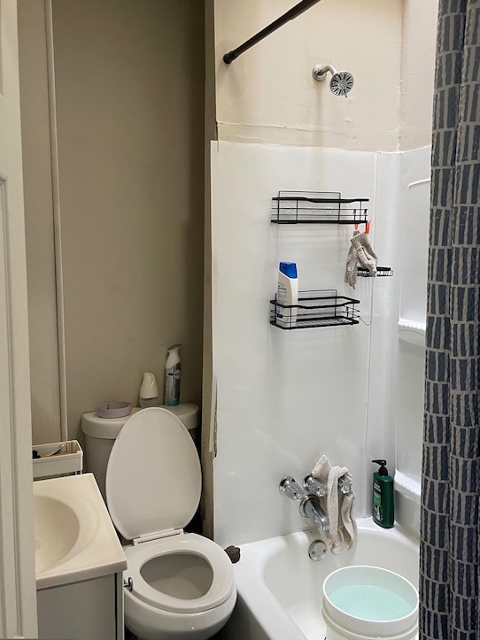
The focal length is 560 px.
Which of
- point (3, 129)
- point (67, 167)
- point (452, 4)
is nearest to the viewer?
point (3, 129)

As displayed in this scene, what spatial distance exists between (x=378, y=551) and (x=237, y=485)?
642 mm

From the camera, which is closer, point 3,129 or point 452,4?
point 3,129

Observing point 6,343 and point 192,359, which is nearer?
point 6,343

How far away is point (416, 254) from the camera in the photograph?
7.03 feet

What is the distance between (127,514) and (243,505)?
44 centimetres

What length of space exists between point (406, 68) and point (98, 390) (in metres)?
1.74

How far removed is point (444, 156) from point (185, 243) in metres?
1.31

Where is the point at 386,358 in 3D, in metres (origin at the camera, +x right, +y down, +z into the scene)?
(0.61, 0.16, 2.31)

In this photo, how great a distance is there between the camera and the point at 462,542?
1053 mm

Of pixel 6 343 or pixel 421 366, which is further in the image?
pixel 421 366

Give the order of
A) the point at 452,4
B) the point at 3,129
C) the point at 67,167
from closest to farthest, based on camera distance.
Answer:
the point at 3,129
the point at 452,4
the point at 67,167

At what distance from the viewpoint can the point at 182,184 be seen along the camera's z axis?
2.17 metres

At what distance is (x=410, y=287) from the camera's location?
7.17 feet

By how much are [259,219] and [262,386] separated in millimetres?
624

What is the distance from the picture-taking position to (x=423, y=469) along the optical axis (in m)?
1.13

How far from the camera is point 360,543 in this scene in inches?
88.4

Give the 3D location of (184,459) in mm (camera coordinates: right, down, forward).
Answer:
(-208, 523, 2101)

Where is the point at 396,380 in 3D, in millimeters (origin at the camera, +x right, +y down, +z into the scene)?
(644, 247, 2308)

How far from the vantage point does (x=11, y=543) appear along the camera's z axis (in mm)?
717

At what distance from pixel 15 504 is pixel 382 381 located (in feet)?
5.95

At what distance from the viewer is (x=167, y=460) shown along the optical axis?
208 centimetres

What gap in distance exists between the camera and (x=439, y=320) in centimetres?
107
